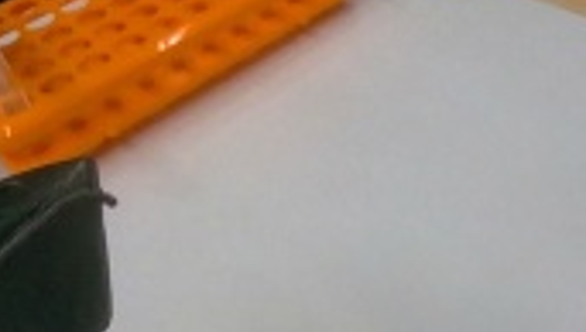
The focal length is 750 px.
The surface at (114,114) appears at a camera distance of 42.0 cm.
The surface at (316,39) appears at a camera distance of 47.2 cm.
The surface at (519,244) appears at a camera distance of 32.7 cm.
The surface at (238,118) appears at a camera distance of 43.0 cm.
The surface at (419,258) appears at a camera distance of 33.3 cm.
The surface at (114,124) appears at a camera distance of 41.6 cm.
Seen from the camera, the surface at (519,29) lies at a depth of 44.2 cm.
